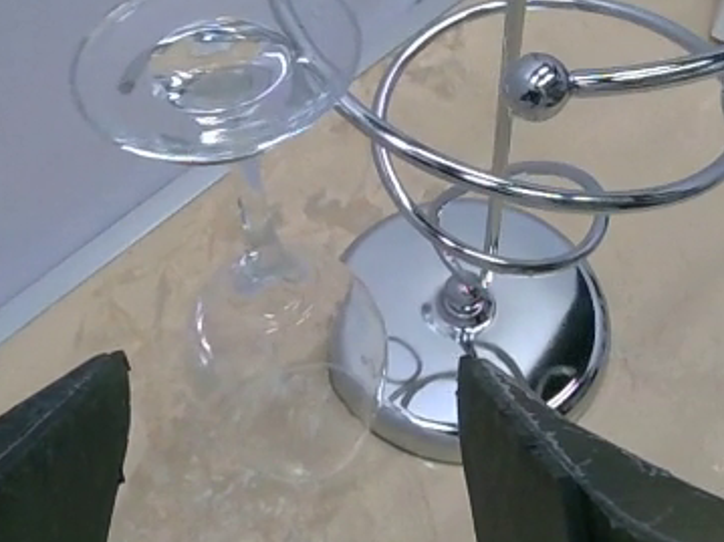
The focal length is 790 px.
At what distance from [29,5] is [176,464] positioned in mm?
234

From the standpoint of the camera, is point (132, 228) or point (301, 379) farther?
point (132, 228)

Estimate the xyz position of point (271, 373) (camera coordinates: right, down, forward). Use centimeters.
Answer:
(-4.7, 5.3, 40.5)

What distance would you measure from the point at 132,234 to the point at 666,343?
303mm

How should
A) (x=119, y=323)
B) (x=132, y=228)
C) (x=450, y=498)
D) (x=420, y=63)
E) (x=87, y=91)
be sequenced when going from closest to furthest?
(x=87, y=91), (x=450, y=498), (x=119, y=323), (x=132, y=228), (x=420, y=63)

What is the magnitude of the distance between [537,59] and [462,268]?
23.7cm

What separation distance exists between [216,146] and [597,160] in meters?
0.347

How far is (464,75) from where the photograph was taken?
519 mm

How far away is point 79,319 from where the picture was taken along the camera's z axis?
43.0 cm

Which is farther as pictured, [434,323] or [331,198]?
[331,198]

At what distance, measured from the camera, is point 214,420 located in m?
0.394

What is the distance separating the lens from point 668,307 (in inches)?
16.36

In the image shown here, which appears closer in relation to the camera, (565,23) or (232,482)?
(232,482)

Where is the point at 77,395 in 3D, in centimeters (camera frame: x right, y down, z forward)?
(-4.4, 1.9, 12.0)

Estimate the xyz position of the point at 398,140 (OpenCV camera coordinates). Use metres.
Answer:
(0.009, -0.032, 0.189)

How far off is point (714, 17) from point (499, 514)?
0.516 metres

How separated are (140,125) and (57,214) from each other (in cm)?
30.2

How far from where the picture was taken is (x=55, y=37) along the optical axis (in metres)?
0.389

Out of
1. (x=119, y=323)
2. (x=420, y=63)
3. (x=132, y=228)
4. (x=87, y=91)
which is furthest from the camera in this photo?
(x=420, y=63)

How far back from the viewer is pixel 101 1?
396 millimetres

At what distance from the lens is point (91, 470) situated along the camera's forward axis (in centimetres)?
12.3

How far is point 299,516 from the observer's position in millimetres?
365

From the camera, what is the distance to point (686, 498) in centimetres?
8.6
